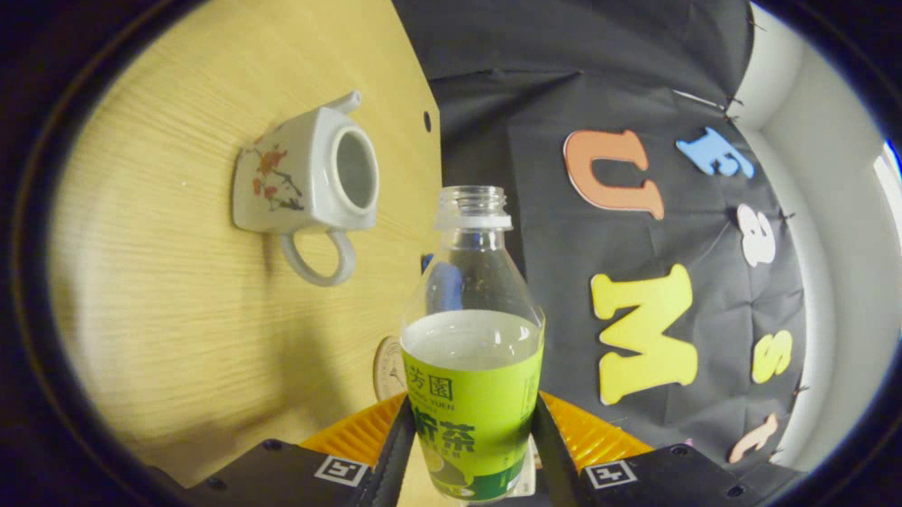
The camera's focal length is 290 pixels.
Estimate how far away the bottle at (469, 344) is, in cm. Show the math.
Real span ≈ 5.6 cm
Opposite edges: (401, 344), (542, 344)
Span in pixels = 542 - 401 = 141 px
Distance from the camera = focal length × real span / span in pixels = 290 × 5.6 / 141 = 11.5 cm
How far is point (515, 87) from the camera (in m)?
0.846
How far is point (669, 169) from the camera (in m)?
0.771
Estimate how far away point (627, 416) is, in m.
0.567
